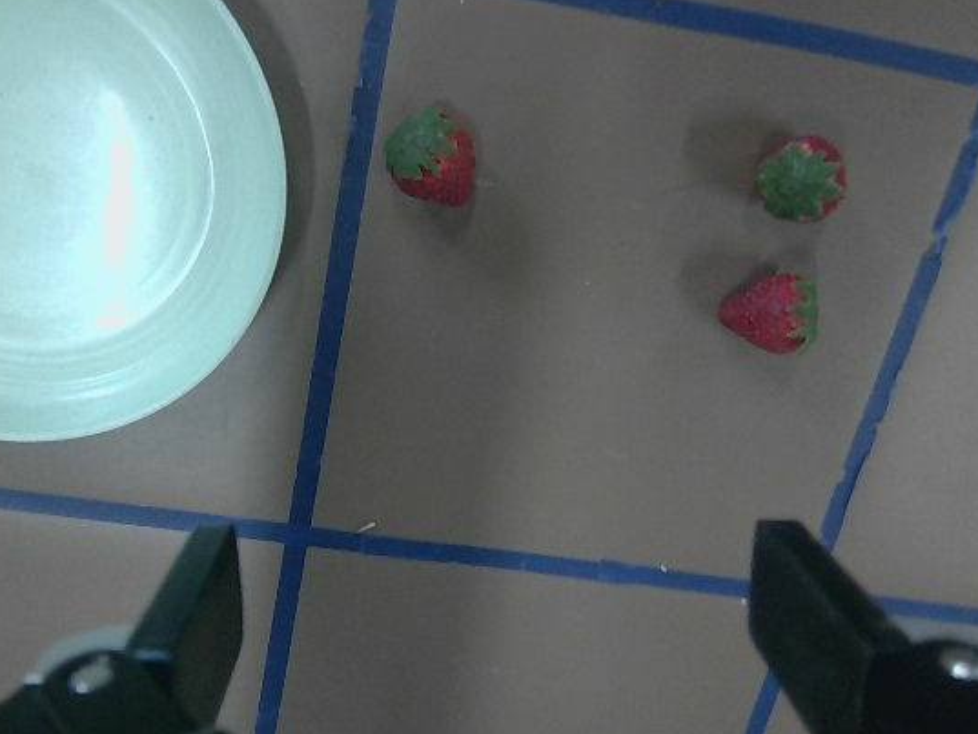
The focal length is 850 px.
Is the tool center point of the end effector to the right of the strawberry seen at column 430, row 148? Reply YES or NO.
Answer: YES
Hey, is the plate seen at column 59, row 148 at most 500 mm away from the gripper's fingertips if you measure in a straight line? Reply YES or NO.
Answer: YES
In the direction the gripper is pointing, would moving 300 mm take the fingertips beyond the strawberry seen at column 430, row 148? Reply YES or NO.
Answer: YES
